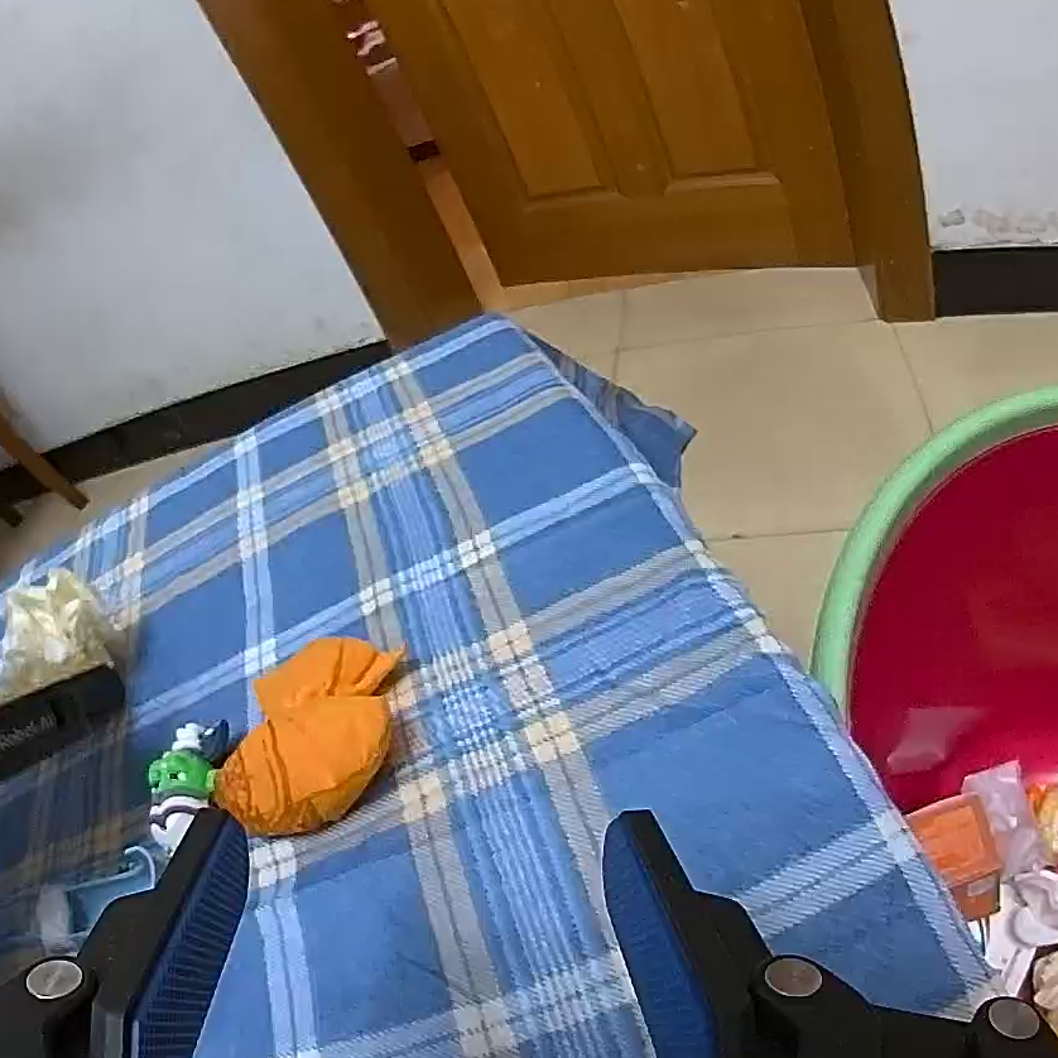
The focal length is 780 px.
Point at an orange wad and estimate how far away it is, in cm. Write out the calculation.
Pixel: (312, 739)
Endpoints: (261, 716), (389, 767)
Size in pixels = √((389 - 261)² + (767 - 716)²) = 138 px
Real size ≈ 3.9 cm
Depth = focal length × real size / size in pixels = 780 × 3.9 / 138 = 22.0 cm
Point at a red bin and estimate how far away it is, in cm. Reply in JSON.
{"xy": [866, 568], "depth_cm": 21.5}
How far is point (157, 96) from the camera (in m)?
1.065
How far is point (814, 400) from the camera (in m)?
1.046
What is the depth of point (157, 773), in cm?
23.0
